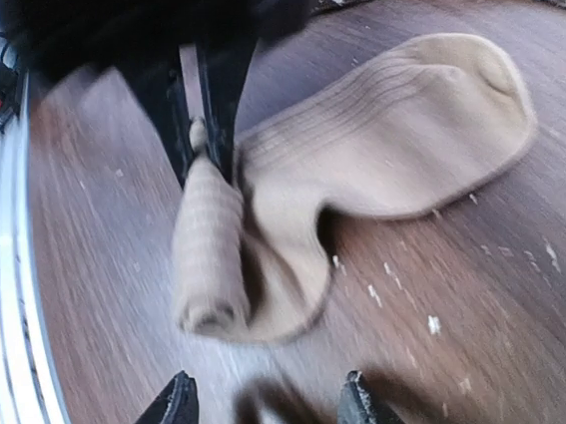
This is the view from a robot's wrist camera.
Should you shift left or right to be lined up with the tan sock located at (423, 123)?

Right

how much further forward from the gripper tips to the tan sock

6.4 cm

camera view, up or down, to get the fingers pointed at the tan sock

Up

